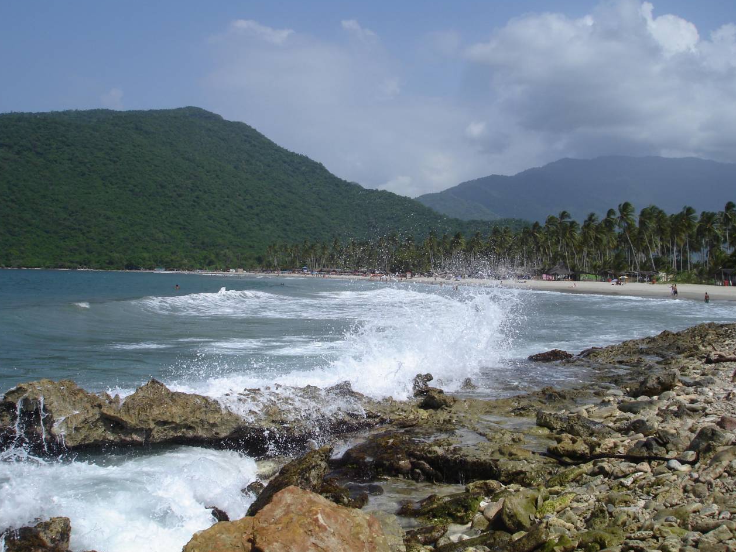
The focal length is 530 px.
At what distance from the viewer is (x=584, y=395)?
36.6 feet

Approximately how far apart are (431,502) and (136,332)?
17876mm

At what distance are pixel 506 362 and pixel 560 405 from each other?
16.8 ft

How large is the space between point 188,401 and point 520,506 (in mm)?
5113

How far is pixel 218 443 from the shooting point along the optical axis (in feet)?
25.7

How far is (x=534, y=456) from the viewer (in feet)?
22.9

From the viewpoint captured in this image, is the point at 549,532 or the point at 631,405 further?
the point at 631,405

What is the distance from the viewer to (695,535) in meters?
4.00

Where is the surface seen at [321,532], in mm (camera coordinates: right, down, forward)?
(-335, 1835, 3803)

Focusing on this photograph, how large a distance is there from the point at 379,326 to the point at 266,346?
513cm

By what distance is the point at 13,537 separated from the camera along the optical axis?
15.9 feet

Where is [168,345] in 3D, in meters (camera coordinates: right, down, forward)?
(-6.57, 2.30, 17.57)

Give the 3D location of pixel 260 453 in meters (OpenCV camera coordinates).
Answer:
(-1.55, 2.57, 7.68)

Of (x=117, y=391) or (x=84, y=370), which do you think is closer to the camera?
(x=117, y=391)

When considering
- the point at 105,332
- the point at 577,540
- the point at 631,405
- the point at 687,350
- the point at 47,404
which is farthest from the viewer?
the point at 105,332

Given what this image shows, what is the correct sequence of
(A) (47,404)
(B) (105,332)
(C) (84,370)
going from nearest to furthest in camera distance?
(A) (47,404)
(C) (84,370)
(B) (105,332)

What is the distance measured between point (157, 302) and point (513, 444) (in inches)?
1175

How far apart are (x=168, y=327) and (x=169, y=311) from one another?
7.35m

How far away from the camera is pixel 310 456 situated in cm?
647

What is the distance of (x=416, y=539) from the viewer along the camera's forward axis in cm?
508

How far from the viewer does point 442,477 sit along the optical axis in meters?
6.81

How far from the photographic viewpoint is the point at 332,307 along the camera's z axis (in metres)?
34.3

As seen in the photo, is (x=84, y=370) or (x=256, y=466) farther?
(x=84, y=370)
